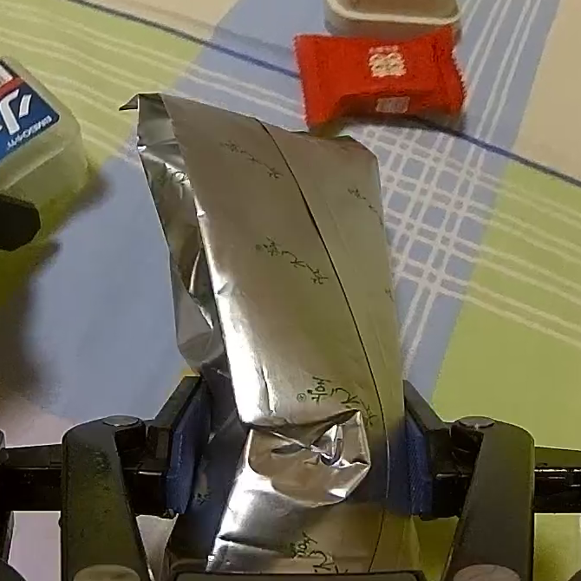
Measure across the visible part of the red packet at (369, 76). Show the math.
True size ~ 6.6 cm
Endpoints: (301, 81), (459, 70)
Apparent size = sqrt((459 - 301)**2 + (81 - 70)**2) = 158 px
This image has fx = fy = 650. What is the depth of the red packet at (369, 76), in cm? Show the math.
Depth = focal length * true size / apparent size = 650 * 6.6 / 158 = 27.2 cm
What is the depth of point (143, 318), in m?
0.213
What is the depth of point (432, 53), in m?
0.261
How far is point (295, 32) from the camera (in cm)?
29.0
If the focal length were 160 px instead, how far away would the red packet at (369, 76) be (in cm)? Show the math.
Depth = focal length * true size / apparent size = 160 * 6.6 / 158 = 6.7 cm
